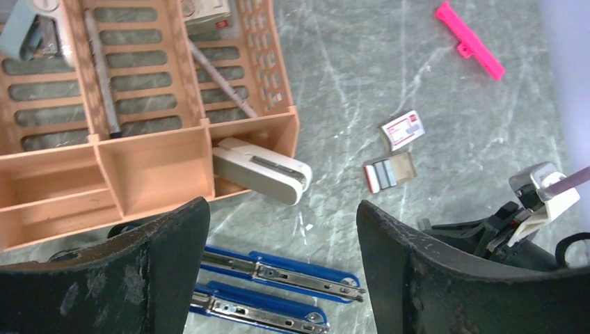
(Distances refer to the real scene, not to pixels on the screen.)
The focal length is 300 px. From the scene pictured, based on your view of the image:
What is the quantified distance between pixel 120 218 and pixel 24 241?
0.076 metres

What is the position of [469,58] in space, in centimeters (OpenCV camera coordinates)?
(30.0, -19.0, 50.9)

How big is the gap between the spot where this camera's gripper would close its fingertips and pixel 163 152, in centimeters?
18.7

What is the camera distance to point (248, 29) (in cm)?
33.0

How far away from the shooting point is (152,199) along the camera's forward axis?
28.0cm

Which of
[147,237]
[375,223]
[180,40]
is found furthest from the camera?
[180,40]

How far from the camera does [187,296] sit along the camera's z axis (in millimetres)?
119

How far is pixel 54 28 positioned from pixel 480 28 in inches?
24.37

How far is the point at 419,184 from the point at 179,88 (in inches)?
13.80

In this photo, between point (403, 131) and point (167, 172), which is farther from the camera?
point (403, 131)

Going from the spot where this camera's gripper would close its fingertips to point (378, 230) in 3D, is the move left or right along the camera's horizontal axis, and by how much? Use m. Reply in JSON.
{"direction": "right", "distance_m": 0.037}

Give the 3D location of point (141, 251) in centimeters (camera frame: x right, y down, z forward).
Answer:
(-4.2, 2.3, 8.3)

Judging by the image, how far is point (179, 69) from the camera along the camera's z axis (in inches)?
12.33

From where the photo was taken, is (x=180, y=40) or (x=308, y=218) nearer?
(x=180, y=40)

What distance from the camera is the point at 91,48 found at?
0.937 feet

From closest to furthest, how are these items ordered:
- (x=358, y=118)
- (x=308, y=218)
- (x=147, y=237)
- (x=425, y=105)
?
(x=147, y=237) → (x=308, y=218) → (x=358, y=118) → (x=425, y=105)

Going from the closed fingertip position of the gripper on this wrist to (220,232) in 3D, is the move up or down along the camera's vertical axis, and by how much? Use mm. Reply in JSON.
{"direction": "down", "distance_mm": 53}

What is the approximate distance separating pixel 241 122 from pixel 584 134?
73.9 cm

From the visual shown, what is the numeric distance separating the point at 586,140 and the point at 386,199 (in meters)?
0.522

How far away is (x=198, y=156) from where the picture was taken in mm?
299

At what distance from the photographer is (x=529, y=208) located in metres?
0.280

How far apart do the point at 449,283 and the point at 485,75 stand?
0.584 meters

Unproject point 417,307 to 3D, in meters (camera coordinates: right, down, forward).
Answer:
(0.032, 0.036, 0.077)

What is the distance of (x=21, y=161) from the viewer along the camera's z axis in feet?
0.706

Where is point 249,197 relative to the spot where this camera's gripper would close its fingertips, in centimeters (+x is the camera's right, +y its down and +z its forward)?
(-4.5, 1.6, 19.5)

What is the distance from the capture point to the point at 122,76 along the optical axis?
303 millimetres

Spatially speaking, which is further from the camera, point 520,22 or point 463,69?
point 520,22
